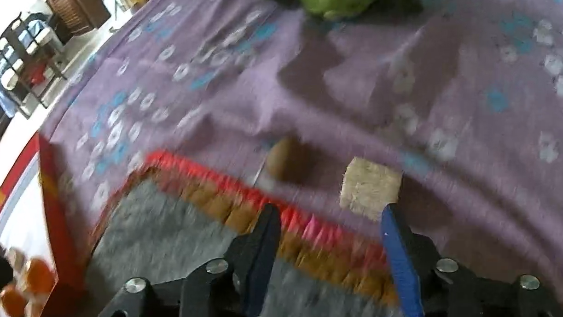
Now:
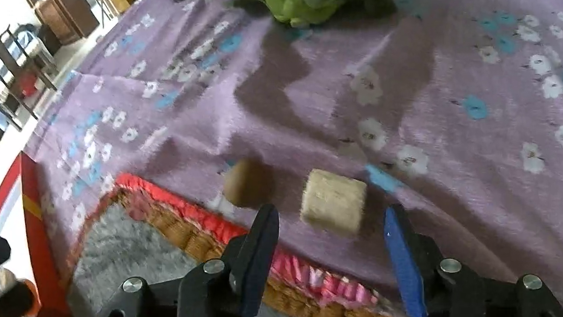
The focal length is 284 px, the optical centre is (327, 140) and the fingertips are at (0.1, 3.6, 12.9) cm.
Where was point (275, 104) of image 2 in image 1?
[315, 87]
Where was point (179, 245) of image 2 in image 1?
[218, 217]
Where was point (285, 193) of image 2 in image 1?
[325, 171]
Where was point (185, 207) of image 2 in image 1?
[224, 182]
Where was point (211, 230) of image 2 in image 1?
[254, 202]
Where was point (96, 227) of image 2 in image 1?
[124, 204]
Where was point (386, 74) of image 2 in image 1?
[419, 65]
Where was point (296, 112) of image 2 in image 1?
[335, 96]
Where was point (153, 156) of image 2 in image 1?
[188, 134]
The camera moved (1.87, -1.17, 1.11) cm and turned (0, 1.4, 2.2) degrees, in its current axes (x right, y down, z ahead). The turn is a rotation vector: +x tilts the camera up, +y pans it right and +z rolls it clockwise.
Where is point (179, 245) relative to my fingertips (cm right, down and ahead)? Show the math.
In image 1: (218, 217)
Lens distortion: too large to triangulate
Estimated depth ≈ 13.6 cm
Right of the camera ≈ -8.3 cm
Down from the camera ≈ 5.9 cm
Offset = (right, down, depth) - fingertips = (-8.3, 5.9, 13.6) - (0.1, 3.6, 12.9) = (-8.4, 2.3, 0.7) cm
Would the fingertips close on that exact spot? no
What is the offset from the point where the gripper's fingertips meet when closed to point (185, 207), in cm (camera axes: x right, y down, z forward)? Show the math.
In image 1: (224, 182)
Lens distortion: too large to triangulate
Estimated depth ≈ 14.8 cm
Right of the camera ≈ -8.3 cm
Down from the camera ≈ 3.9 cm
Offset = (right, down, depth) - fingertips = (-8.3, 3.9, 14.8) - (0.1, 3.6, 12.9) = (-8.4, 0.3, 1.9) cm
Would the fingertips close on that exact spot? no
